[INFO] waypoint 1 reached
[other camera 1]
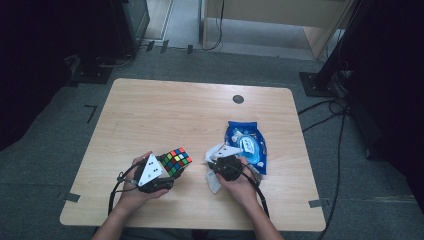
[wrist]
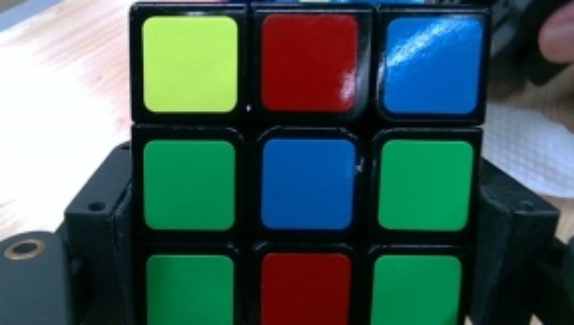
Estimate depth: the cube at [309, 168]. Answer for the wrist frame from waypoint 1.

8.0 centimeters

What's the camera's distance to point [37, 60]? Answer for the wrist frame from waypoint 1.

35.3 centimeters

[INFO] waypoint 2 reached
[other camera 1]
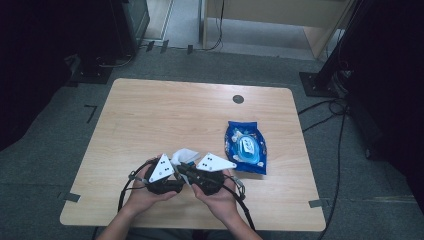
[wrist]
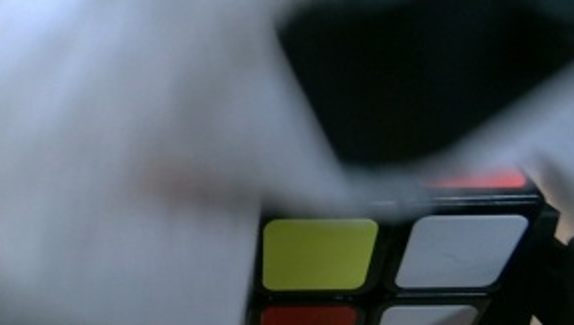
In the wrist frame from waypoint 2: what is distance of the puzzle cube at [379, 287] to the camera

7.1 centimeters

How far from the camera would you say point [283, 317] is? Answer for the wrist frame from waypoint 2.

7.2 centimeters

